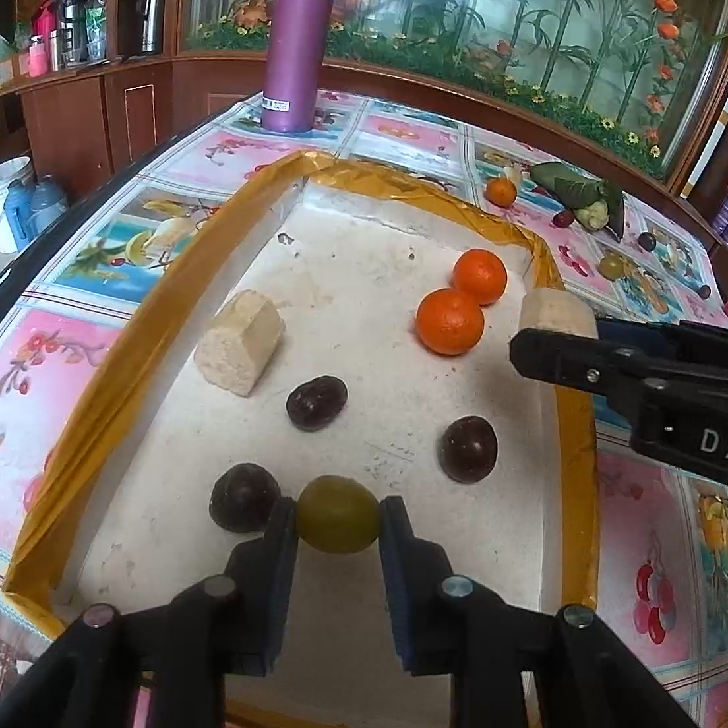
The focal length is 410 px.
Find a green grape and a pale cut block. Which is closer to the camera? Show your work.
Green grape: pixel (337, 522), depth ~ 10.9 cm
Pale cut block: pixel (241, 351), depth ~ 15.7 cm
Depths: 10.9 < 15.7
Closer: green grape
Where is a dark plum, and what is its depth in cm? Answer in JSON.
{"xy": [245, 498], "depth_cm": 12.9}
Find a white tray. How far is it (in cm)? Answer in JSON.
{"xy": [376, 267], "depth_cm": 24.1}
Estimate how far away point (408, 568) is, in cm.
8.3
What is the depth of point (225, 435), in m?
0.16
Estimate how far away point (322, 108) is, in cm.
43.5
